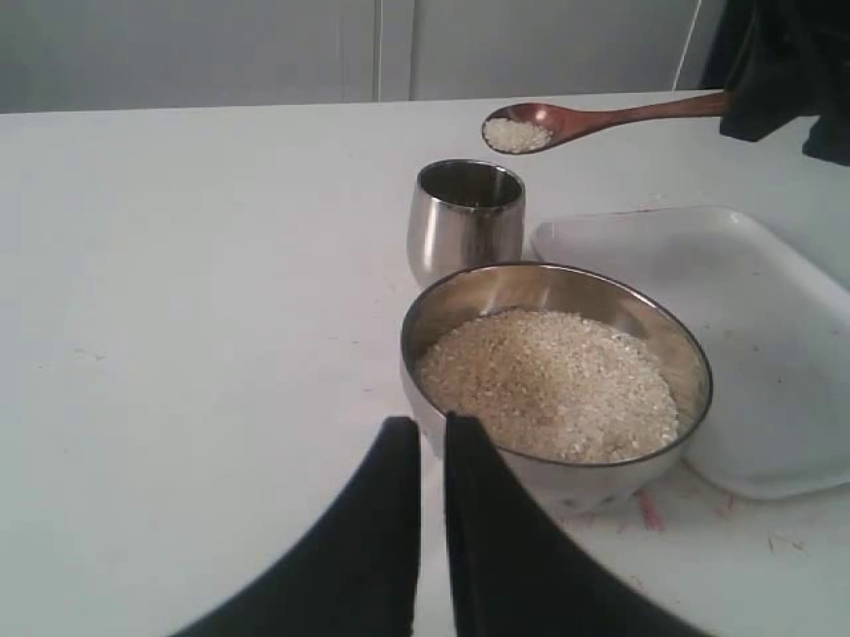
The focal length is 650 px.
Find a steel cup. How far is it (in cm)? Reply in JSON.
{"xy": [469, 226], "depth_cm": 43.4}
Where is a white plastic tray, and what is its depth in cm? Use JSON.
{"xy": [784, 333], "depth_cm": 48.2}
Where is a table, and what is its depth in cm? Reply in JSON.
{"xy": [198, 266], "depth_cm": 51.3}
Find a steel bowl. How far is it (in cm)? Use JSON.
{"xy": [557, 284], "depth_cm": 41.9}
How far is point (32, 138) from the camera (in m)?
0.67
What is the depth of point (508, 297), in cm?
42.1
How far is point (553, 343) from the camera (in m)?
0.40
